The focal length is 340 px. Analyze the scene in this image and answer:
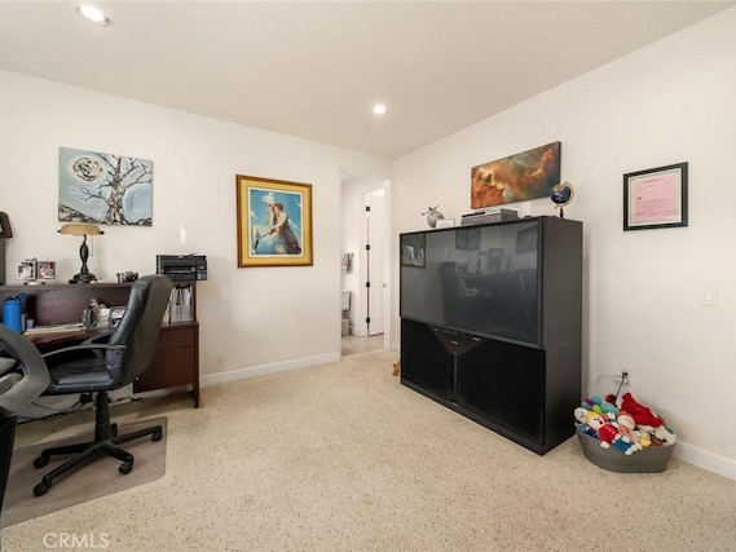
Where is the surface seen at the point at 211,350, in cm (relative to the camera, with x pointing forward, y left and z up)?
(332, 153, -73)

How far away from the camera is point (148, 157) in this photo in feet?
9.83

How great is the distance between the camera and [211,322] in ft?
10.9

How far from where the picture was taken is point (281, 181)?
12.0 ft

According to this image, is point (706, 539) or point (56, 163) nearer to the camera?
point (706, 539)

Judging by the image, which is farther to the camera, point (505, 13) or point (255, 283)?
point (255, 283)

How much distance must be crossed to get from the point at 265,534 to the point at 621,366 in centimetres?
240

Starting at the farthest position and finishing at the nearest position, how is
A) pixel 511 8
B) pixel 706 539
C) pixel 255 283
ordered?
pixel 255 283 → pixel 511 8 → pixel 706 539

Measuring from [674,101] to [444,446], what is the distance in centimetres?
259

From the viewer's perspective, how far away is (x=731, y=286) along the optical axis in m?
1.84

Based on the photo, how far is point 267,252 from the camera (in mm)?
3602

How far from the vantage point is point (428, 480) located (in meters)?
1.86

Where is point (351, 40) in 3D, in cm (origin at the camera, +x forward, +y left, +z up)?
(212, 10, 148)

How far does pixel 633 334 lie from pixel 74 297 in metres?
4.12

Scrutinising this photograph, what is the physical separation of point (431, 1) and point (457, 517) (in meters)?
2.63

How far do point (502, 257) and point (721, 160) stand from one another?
126 cm

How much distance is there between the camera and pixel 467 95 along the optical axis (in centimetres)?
279

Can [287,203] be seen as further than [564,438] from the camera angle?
Yes

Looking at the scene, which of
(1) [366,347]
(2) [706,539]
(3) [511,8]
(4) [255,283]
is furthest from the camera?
(1) [366,347]

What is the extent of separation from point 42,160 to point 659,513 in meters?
4.48

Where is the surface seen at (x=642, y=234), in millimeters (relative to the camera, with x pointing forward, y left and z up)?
(2184, -1799, 271)

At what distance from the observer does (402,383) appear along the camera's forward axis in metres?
3.29

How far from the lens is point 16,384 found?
678mm
